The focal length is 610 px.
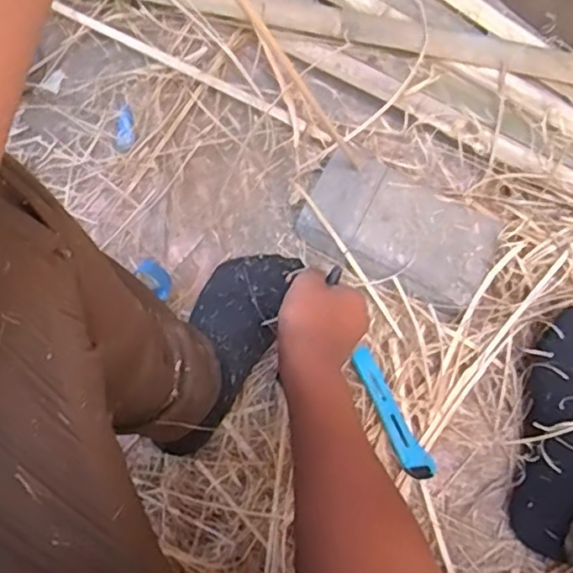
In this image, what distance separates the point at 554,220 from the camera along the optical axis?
2.183 ft

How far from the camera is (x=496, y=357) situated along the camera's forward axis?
0.658 meters

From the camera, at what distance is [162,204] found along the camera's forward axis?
0.724m

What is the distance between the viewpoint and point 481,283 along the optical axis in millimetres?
657

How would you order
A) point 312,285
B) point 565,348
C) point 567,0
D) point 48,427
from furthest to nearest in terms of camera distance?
point 567,0 → point 565,348 → point 312,285 → point 48,427

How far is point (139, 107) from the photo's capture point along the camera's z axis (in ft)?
2.427

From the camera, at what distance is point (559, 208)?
26.19 inches

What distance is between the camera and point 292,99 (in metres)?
0.702

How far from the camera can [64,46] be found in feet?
2.454

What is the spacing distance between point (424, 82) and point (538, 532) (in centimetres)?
49.5

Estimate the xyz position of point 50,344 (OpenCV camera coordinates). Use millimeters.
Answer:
(-104, 26, 270)

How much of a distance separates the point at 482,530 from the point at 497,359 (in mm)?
181

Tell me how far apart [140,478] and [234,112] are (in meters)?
0.435

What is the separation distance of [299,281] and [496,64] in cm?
36.5

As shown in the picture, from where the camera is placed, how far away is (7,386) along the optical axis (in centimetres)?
25.2

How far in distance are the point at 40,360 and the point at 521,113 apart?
614mm

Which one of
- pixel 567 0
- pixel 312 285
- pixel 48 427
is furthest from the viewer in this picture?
pixel 567 0

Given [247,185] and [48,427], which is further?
[247,185]

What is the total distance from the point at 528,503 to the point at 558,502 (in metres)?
0.031

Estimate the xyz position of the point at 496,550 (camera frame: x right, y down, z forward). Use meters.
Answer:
(0.220, 0.276, 0.643)

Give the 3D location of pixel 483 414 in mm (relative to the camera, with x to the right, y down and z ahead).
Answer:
(212, 138, 661)

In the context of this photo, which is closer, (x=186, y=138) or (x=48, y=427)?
(x=48, y=427)
